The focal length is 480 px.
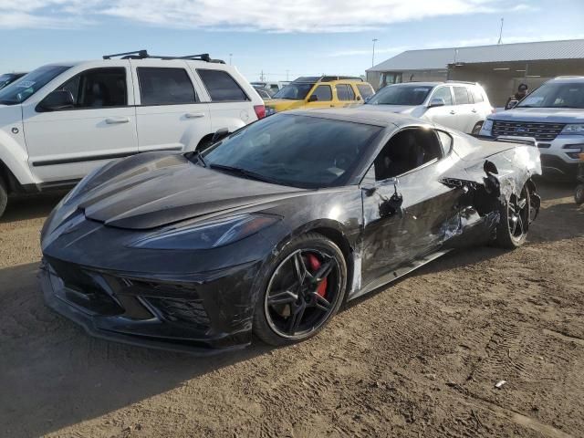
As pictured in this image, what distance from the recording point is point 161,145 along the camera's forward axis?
628 cm

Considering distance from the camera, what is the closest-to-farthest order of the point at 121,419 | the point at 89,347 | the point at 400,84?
1. the point at 121,419
2. the point at 89,347
3. the point at 400,84

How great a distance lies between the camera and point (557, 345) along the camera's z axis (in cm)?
318

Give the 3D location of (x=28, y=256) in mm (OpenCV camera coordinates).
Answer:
(-2362, 340, 4324)

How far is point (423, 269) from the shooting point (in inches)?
173

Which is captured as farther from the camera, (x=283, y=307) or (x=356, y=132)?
(x=356, y=132)

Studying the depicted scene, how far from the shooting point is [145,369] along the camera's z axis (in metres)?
2.75

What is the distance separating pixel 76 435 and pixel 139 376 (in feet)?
1.62

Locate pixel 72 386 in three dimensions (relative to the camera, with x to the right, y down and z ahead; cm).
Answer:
(-117, 89, 257)

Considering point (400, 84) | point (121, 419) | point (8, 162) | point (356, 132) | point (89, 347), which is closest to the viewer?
point (121, 419)

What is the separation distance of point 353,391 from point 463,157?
256cm

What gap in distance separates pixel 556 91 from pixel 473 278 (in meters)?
6.93

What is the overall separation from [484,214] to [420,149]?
929 millimetres

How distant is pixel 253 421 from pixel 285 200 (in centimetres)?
128

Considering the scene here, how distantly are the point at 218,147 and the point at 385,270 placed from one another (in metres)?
1.82

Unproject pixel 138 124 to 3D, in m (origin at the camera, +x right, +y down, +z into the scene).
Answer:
(-1.94, -1.19, 6.08)

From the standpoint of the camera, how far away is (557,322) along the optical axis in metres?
3.49

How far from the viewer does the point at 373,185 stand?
11.2ft

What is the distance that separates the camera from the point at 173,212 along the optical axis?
285 cm

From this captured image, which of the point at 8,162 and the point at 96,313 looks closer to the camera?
the point at 96,313

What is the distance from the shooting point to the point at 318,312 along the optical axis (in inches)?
124

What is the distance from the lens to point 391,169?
3729 mm

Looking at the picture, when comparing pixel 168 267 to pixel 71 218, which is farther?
pixel 71 218
